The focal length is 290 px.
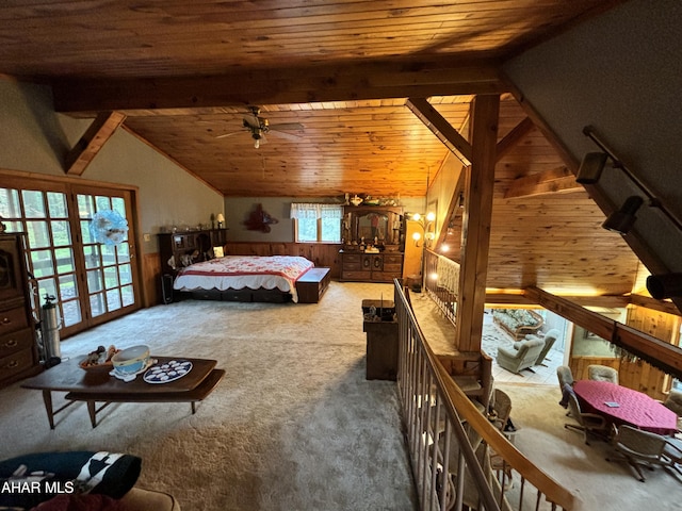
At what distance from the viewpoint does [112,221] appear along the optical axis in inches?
154

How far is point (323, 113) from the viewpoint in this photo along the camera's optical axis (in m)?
4.07

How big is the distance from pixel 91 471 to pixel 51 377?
4.31ft

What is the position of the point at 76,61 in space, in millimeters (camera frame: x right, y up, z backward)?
(-2324, 1706, -2512)

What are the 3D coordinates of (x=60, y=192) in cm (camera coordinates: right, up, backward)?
(-349, 79, -356)

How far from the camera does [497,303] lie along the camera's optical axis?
5703 mm

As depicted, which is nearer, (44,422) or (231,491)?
(231,491)

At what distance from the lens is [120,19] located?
1.89 meters

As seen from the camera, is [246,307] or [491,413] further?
[246,307]

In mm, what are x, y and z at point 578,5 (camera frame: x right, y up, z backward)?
(1396, 1471, -1686)

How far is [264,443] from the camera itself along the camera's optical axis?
1.97m

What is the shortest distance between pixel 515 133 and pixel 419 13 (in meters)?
1.96

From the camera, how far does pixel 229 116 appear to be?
13.5 ft

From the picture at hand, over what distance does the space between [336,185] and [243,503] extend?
19.8 feet

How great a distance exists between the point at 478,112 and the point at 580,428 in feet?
14.7

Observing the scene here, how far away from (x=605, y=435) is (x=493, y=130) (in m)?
4.26

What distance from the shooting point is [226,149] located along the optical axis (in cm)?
522

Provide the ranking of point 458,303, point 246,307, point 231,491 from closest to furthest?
point 231,491 → point 458,303 → point 246,307

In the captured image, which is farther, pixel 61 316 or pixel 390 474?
pixel 61 316

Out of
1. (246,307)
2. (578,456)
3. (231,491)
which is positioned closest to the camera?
(231,491)

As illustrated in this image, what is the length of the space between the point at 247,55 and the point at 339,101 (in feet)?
2.79

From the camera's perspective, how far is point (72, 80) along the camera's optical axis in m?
3.00

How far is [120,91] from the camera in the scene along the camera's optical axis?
293cm
